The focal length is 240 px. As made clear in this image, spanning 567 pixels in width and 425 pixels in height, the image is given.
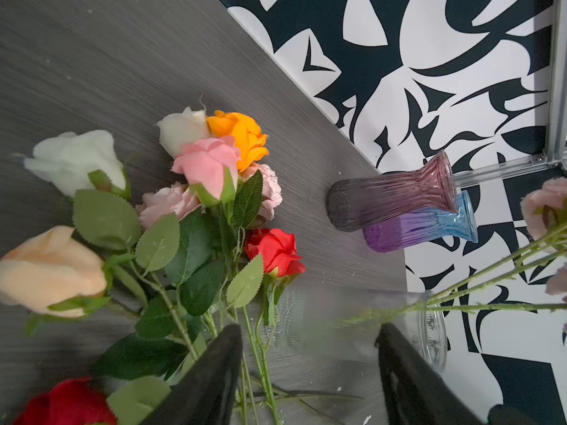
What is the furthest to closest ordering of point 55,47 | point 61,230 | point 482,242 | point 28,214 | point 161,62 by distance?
point 482,242
point 161,62
point 55,47
point 28,214
point 61,230

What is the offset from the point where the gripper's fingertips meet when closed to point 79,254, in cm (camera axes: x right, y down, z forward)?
(-14.3, -2.2, 7.9)

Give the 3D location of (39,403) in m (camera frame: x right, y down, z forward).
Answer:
(-0.146, 0.107, 0.165)

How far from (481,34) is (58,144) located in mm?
591

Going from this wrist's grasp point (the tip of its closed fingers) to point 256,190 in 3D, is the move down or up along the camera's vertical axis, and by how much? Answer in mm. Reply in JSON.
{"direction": "up", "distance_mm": 69}

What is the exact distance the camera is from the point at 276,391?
31.8cm

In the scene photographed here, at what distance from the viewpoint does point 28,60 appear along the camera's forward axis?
208 millimetres

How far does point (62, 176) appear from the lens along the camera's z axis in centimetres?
18.7

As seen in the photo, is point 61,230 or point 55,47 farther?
point 55,47

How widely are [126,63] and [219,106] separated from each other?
10.6 cm

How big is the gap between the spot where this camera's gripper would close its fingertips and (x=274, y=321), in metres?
0.219

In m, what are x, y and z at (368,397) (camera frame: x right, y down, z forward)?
(0.168, 0.337, 0.461)

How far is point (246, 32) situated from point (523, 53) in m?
0.505

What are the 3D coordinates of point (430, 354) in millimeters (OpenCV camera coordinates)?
(131, 117, 202)

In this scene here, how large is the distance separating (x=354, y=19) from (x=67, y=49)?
15.39 inches

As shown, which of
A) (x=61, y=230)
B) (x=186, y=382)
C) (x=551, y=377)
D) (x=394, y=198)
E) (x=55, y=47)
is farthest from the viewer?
(x=551, y=377)

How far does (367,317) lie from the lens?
0.250 metres

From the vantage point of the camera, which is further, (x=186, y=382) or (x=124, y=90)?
(x=124, y=90)

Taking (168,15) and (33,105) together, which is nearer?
(33,105)

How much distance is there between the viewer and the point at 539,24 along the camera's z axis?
0.341m

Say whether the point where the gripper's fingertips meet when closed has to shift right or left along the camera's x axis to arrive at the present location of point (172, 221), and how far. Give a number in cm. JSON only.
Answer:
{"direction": "left", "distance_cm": 9.8}

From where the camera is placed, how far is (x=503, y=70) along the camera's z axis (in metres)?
0.419

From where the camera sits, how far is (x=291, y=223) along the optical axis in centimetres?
39.3

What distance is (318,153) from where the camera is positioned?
48.9cm

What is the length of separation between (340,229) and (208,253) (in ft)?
0.984

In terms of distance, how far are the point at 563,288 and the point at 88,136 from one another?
1.242 ft

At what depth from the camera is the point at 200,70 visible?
0.320 metres
